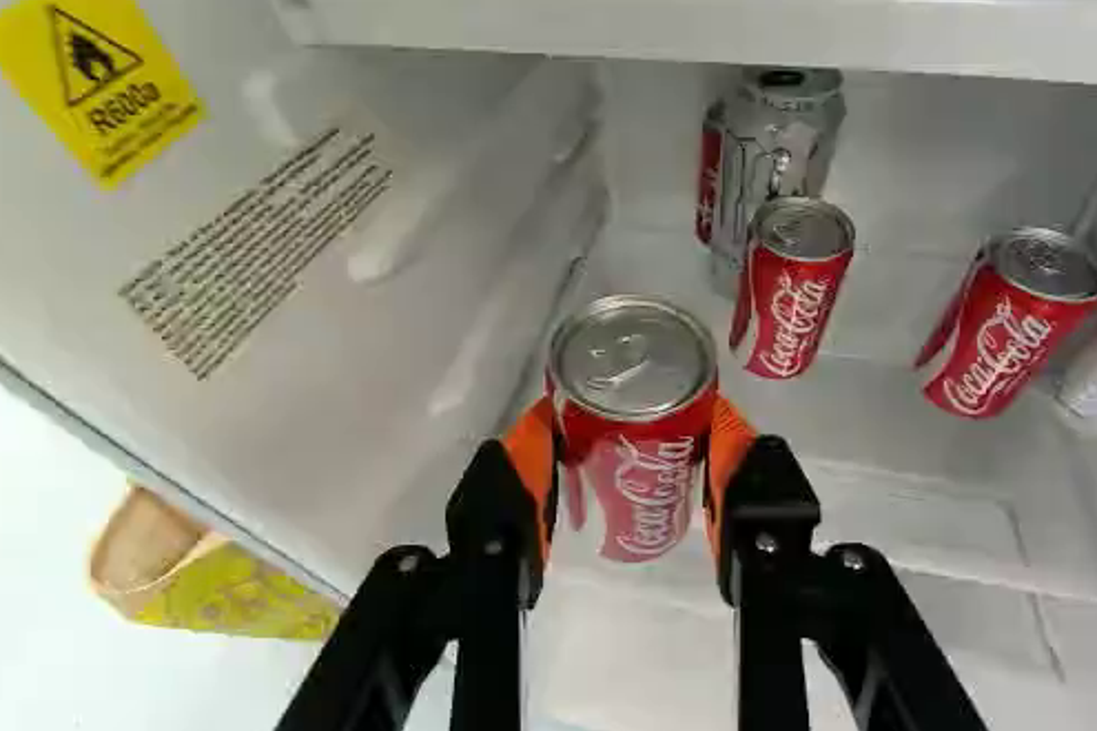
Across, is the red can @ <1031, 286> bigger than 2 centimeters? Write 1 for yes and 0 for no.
1

